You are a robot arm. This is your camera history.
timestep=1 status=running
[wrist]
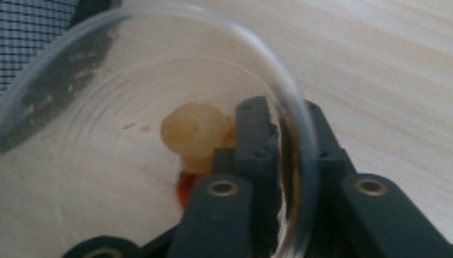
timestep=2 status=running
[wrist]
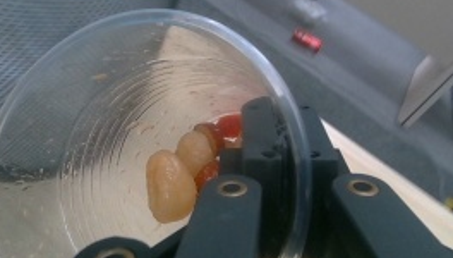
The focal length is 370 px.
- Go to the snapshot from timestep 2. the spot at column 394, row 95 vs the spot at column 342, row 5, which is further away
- The spot at column 342, row 5
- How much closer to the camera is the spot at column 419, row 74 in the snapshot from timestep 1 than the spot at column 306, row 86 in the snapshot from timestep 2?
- 129.4 cm
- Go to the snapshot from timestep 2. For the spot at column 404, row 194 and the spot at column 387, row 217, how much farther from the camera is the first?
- Around 34.0 cm
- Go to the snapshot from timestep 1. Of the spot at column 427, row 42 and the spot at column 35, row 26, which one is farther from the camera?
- The spot at column 427, row 42
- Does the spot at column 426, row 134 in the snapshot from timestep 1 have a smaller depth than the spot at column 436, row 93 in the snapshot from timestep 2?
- Yes
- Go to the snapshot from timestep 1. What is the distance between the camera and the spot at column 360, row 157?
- Around 17.0 cm
